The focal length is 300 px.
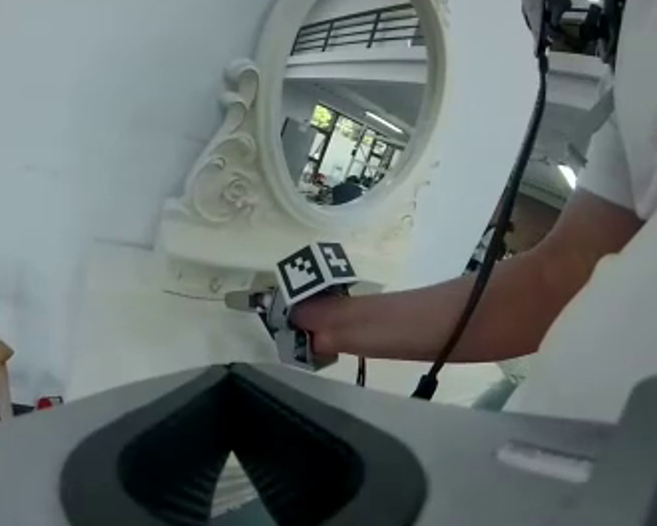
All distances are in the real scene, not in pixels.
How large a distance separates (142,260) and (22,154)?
0.329 metres

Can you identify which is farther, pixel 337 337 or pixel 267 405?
pixel 337 337

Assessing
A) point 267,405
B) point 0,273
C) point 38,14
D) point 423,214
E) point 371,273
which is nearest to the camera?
point 267,405

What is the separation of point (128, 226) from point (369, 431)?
63.3 cm

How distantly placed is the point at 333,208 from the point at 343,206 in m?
0.046

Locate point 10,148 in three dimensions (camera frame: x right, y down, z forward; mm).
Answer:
(-568, -207, 319)

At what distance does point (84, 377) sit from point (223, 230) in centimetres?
40.3

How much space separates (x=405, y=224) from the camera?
3.344 feet

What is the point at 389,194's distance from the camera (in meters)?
0.893

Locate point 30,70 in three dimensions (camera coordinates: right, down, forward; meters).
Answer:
(-0.490, -0.339, 0.281)

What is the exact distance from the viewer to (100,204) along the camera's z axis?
0.475 meters

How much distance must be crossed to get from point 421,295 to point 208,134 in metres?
0.479

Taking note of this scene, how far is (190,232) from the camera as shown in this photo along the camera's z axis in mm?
534

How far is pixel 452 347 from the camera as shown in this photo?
340 millimetres

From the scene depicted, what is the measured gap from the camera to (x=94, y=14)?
0.302m

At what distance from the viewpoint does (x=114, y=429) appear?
5.8 cm

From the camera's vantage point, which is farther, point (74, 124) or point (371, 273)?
point (371, 273)

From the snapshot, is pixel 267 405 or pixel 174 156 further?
pixel 174 156

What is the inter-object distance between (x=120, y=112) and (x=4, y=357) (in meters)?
0.498

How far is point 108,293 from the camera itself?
15.68 inches

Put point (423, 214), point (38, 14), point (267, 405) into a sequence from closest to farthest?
point (267, 405) < point (38, 14) < point (423, 214)

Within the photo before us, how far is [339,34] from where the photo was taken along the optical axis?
598mm

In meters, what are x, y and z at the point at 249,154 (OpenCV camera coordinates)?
(-0.144, -0.212, 0.546)
